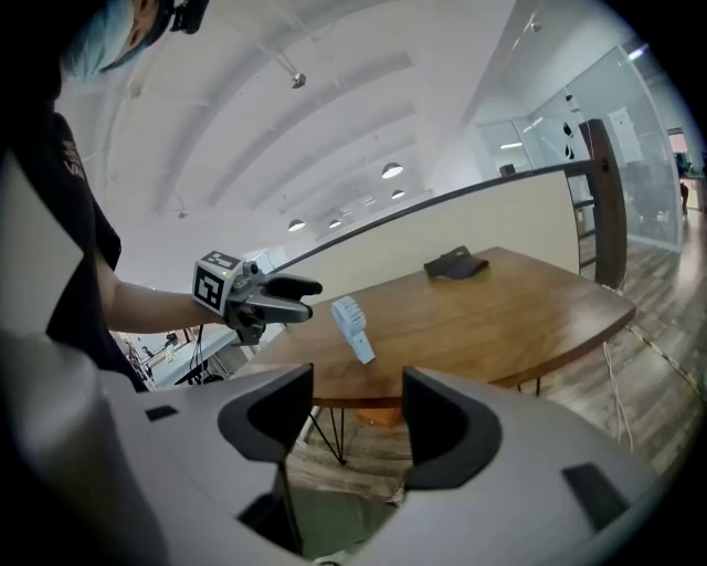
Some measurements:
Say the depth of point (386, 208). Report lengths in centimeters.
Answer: 550.0 centimeters or so.
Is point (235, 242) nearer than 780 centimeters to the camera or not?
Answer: yes
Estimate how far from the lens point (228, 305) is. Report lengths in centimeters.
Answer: It's roughly 20.6 centimeters from the lens.
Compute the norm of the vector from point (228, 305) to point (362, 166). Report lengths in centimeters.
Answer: roughly 552.3 centimeters
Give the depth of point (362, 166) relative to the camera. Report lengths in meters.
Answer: About 4.419 meters.
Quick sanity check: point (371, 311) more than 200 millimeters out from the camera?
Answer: yes
